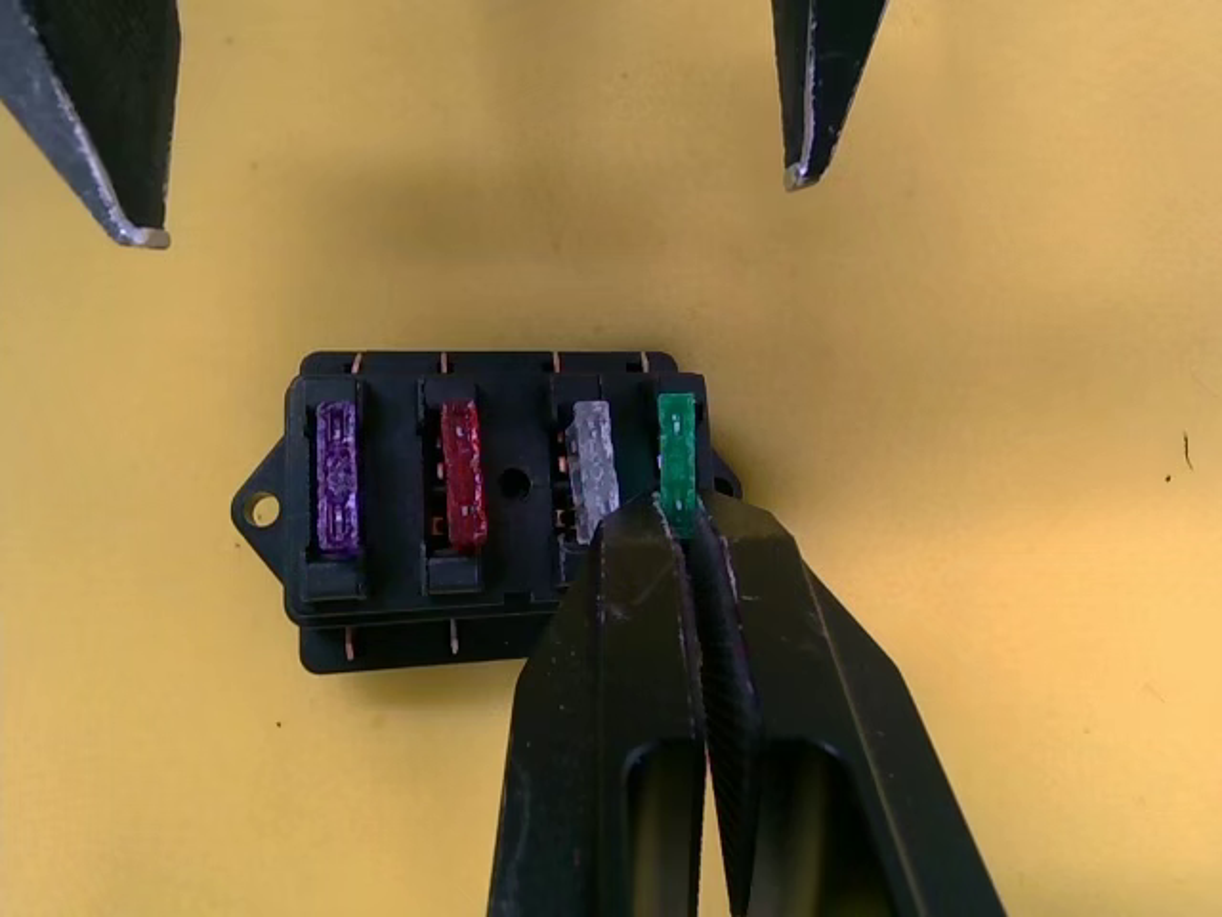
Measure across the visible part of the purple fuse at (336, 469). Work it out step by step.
True size ≈ 2.3 cm
Opposite edges: (335, 402), (338, 557)
Size in the image = √((338 − 335)² + (557 − 402)²) = 155 px
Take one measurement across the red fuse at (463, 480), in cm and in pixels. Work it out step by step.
True size ≈ 2.3 cm
Opposite edges: (457, 399), (469, 551)
Size in the image = √((469 − 457)² + (551 − 399)²) = 152 px
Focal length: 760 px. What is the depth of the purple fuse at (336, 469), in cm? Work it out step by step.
Distance = focal length × true size ÷ size in the image = 760 × 2.3 ÷ 155 = 11.3 cm
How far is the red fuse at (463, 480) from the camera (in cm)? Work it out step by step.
Distance = focal length × true size ÷ size in the image = 760 × 2.3 ÷ 152 = 11.5 cm
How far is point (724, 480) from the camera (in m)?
0.129
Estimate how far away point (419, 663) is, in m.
0.117
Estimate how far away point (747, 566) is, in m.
0.074
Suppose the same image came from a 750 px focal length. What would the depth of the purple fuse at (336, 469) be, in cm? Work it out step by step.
Distance = focal length × true size ÷ size in the image = 750 × 2.3 ÷ 155 = 11.1 cm
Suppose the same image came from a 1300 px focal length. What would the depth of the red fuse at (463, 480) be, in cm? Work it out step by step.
Distance = focal length × true size ÷ size in the image = 1300 × 2.3 ÷ 152 = 19.7 cm
